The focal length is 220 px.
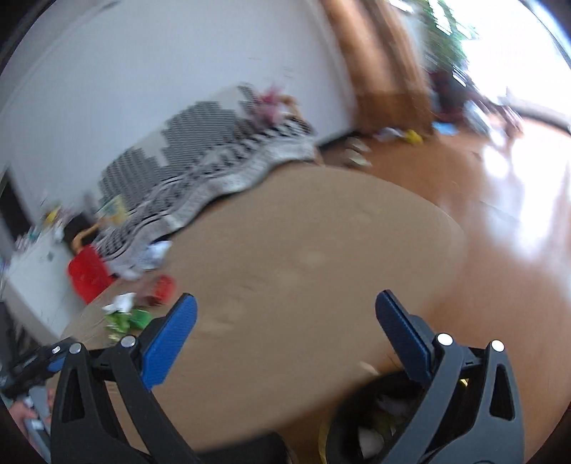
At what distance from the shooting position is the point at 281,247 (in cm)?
33.2

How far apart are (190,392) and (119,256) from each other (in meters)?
1.164

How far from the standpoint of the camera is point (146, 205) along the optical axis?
1.146 m

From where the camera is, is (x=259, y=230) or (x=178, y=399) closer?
(x=178, y=399)

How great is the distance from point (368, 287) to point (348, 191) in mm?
217

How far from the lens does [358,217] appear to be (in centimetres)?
31.2

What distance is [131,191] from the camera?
1342 millimetres

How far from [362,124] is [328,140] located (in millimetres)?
400

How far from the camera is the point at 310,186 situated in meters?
0.459

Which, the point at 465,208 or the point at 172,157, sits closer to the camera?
the point at 465,208

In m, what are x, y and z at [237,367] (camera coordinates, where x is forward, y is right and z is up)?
(0.197, -0.051, -0.139)

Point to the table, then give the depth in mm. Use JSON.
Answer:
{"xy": [303, 250], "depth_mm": 306}

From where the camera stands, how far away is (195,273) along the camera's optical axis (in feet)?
1.231

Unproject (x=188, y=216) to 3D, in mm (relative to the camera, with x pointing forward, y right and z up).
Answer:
(1062, -508, 95)

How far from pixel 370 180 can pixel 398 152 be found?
1421 mm

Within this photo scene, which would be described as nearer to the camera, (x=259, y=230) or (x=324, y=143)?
(x=259, y=230)

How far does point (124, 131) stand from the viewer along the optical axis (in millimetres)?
1272

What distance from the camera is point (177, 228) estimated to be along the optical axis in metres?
1.042
